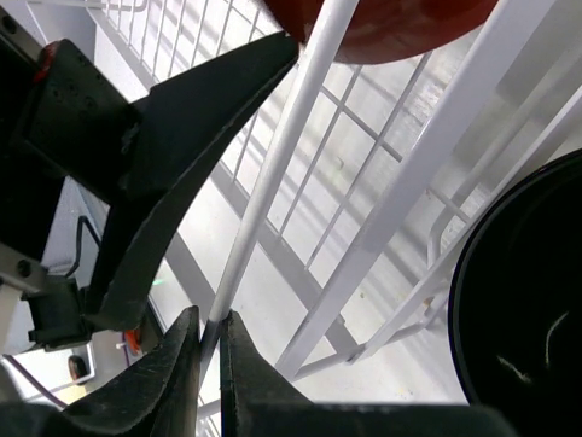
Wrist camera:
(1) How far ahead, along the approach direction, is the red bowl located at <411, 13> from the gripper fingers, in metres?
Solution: 0.061 metres
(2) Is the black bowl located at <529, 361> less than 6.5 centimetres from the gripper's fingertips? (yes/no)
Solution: no
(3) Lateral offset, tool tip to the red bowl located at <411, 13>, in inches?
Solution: right 2.3 inches
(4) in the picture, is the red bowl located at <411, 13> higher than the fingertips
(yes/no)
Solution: yes
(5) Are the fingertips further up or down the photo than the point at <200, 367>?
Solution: up
